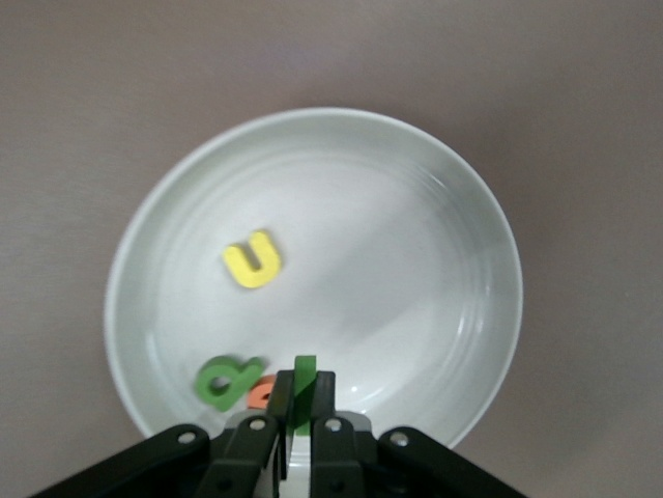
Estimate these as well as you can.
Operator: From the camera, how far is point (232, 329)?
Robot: 8.0 inches
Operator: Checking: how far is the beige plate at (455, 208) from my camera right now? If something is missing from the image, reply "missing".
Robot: 7.9 inches
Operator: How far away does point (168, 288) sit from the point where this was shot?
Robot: 7.6 inches
